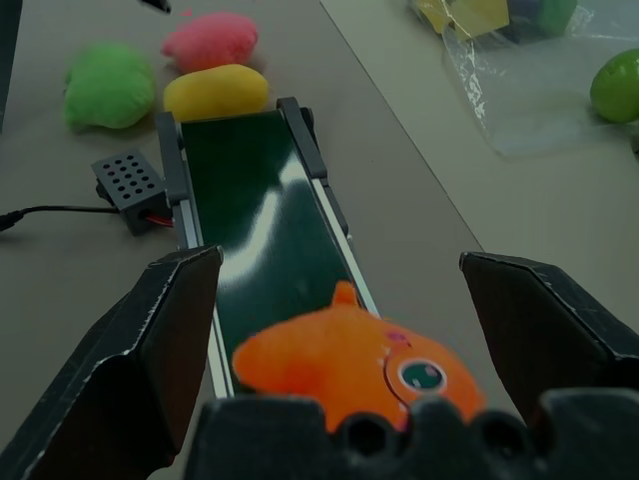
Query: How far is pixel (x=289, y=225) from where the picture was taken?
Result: I'd estimate 0.243m.
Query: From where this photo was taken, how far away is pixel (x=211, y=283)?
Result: Looks like 0.097m.
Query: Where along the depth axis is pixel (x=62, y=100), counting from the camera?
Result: Close to 0.389m.
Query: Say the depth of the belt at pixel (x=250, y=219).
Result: 0.243m from the camera.
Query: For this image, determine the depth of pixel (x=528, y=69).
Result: Close to 0.486m.
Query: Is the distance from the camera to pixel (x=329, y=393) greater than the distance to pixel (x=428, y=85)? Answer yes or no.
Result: No.
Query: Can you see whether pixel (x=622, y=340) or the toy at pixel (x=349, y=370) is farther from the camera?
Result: It would be the toy at pixel (x=349, y=370).
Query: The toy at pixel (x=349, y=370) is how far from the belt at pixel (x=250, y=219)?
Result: About 0.122m.
